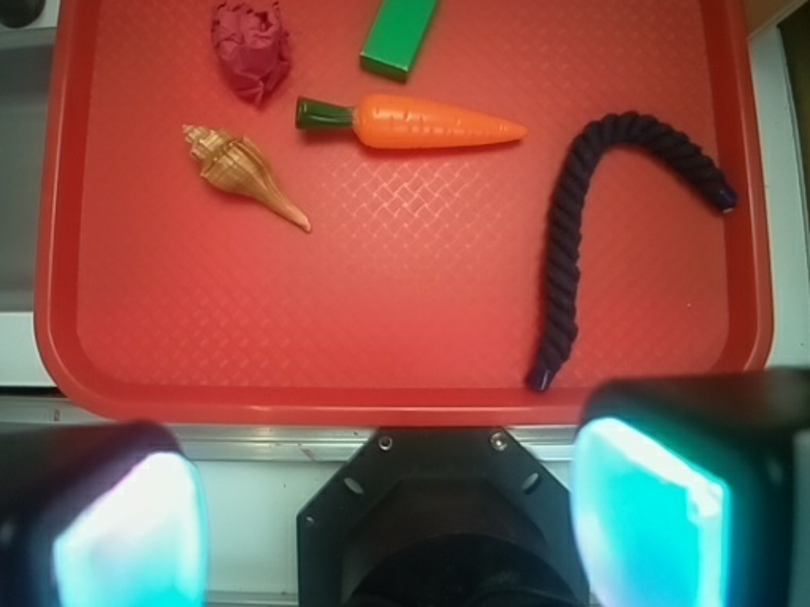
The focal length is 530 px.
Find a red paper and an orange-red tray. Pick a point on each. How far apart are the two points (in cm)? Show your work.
Red paper: pixel (251, 49), depth ~ 25.8 cm
Orange-red tray: pixel (382, 330), depth ~ 28.6 cm
Gap across the image ~ 15.7 cm
Depth gap = 28.6 - 25.8 = 2.8 cm
Total distance = sqrt(gap across the image**2 + depth gap**2) = sqrt(15.7**2 + 2.8**2) = 15.9 cm
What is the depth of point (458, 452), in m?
0.268
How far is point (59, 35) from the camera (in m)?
0.291
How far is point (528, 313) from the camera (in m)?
0.288
